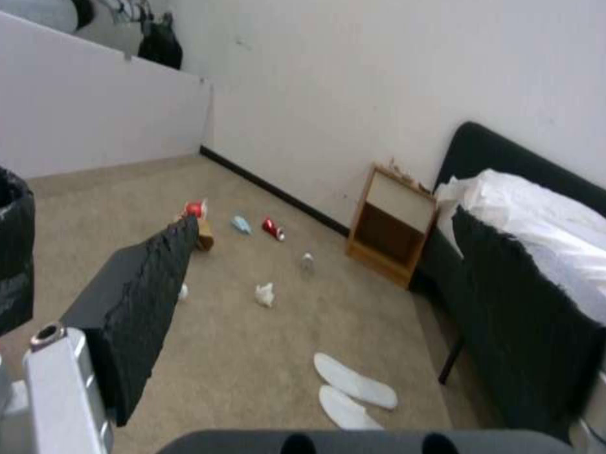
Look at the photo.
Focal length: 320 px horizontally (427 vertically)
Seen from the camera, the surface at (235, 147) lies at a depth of 2252 mm.
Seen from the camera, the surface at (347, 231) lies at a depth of 2202 mm.
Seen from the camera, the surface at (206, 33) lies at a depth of 2181 mm.
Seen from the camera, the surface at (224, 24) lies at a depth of 2153 mm.
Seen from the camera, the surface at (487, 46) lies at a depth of 1868 mm.
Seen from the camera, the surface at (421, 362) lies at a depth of 1295 mm.
